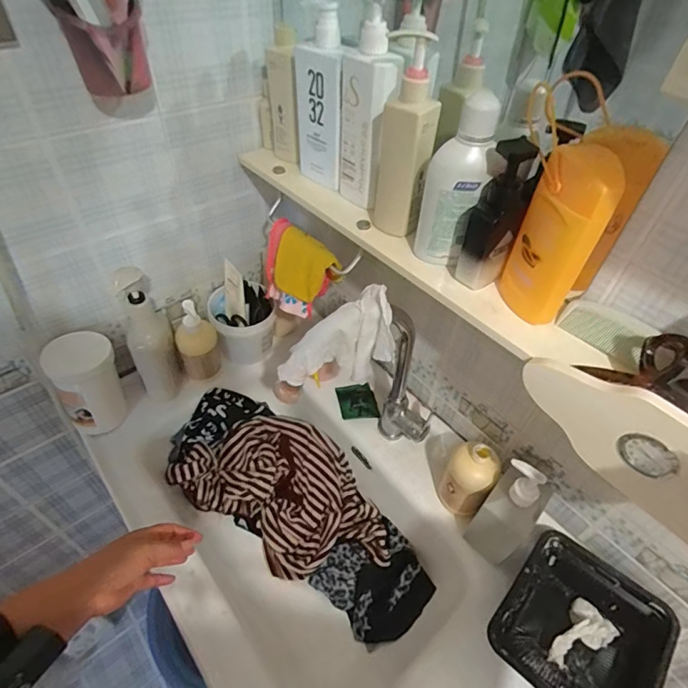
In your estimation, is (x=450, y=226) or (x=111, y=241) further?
(x=111, y=241)

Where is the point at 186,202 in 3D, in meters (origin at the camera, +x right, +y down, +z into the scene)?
(-0.269, -0.240, 0.733)

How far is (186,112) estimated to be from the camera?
2.132ft

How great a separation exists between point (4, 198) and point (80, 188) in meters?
0.093

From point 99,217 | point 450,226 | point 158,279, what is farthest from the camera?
point 158,279

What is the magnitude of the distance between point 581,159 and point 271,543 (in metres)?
0.725

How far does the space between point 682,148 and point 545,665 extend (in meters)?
0.606

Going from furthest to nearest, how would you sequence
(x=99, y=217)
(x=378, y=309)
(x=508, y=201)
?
1. (x=99, y=217)
2. (x=378, y=309)
3. (x=508, y=201)

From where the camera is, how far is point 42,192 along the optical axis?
59.7 cm

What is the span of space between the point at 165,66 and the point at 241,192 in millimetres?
237

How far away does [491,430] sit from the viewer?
0.685 metres

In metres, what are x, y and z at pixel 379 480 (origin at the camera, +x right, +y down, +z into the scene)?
(0.065, 0.253, 0.797)

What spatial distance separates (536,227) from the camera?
1.365ft

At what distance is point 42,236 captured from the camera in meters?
0.635

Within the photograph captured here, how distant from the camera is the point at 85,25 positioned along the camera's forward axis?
47.6 cm

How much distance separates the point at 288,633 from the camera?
2.122ft

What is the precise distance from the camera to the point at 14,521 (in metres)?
0.896

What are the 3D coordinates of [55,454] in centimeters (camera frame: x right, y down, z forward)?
(-58.1, 22.3, 86.7)

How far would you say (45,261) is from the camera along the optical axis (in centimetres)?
65.6

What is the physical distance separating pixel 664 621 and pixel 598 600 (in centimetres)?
7.2

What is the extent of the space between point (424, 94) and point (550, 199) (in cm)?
17.8

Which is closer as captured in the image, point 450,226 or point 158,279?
point 450,226
